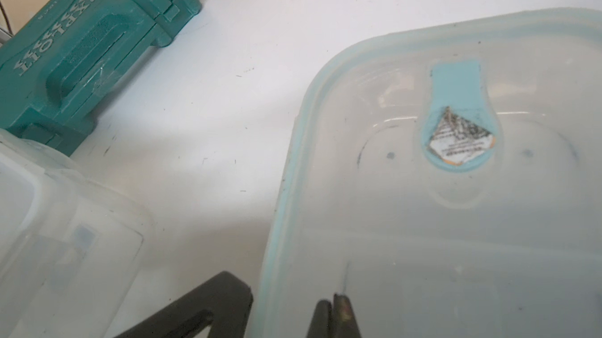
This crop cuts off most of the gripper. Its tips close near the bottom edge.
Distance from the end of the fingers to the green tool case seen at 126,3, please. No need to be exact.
35 cm
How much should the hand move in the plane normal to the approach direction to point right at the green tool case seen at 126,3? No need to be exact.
21 cm to the left / 7 cm up
